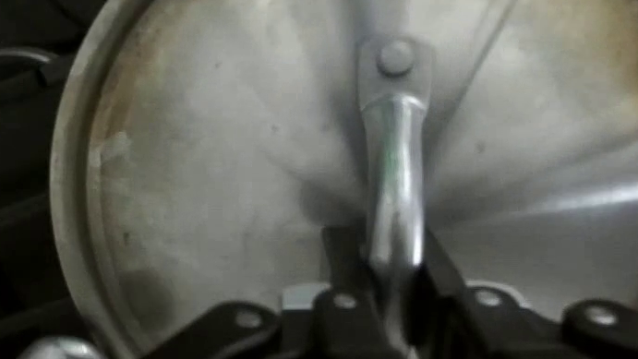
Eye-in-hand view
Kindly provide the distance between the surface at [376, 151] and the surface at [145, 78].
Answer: About 6.6 centimeters.
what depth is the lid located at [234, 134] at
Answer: About 17.9 centimeters.
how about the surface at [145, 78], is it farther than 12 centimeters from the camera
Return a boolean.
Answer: True
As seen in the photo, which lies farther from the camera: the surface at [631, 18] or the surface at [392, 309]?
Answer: The surface at [631, 18].
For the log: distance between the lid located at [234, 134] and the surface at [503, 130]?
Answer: About 6.9 centimeters.
